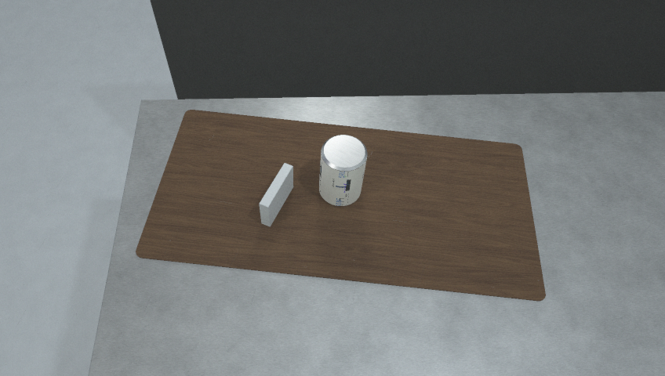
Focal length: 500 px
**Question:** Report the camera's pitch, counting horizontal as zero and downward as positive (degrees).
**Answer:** 55

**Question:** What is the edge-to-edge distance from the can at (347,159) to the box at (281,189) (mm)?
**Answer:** 45

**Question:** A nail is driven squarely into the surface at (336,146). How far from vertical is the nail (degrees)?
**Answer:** 0

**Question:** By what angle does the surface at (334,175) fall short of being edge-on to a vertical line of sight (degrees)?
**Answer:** 0

